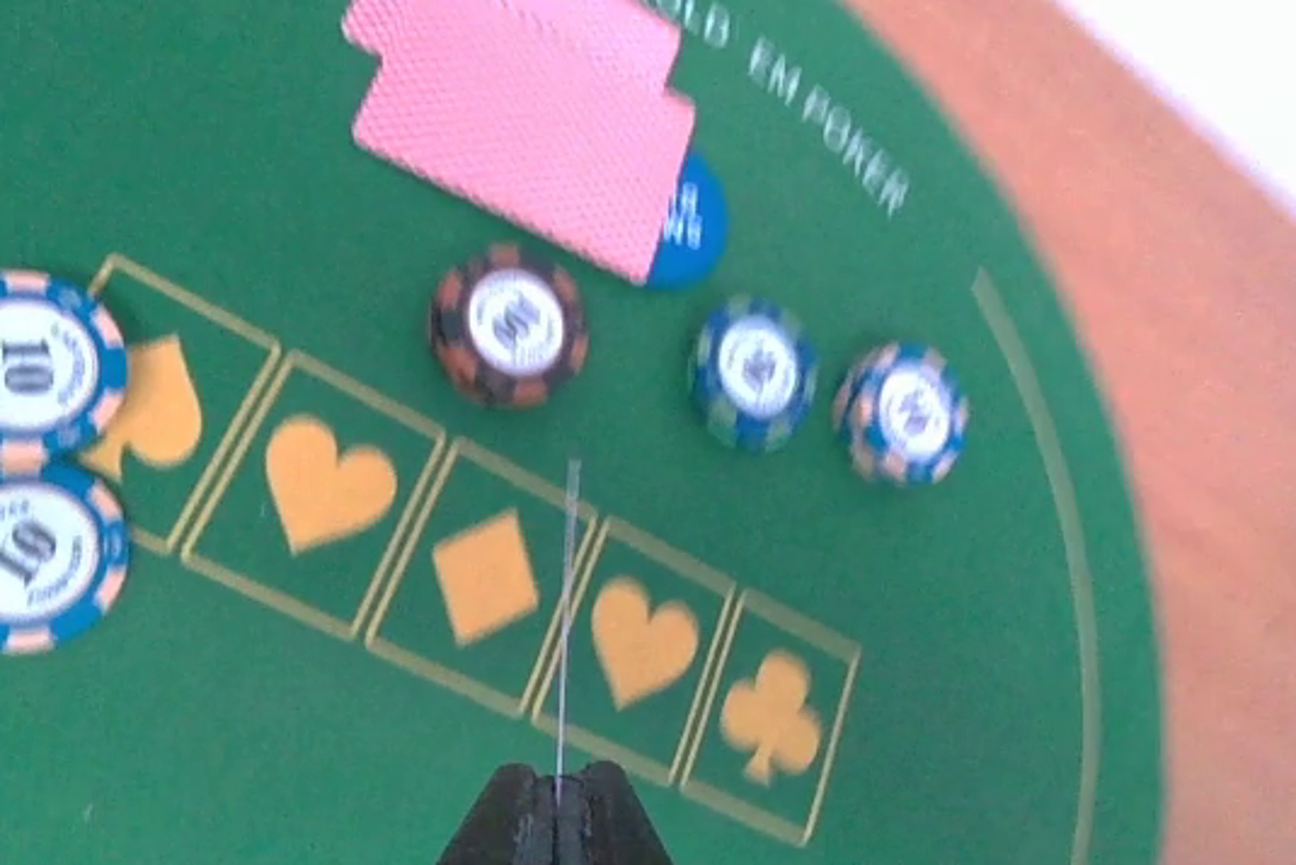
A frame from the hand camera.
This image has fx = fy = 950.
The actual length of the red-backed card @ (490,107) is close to 88 mm.
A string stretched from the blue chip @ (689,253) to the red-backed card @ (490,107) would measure 69 mm.
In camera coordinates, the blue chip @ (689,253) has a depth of 277 mm.
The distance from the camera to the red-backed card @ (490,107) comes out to 262 mm.
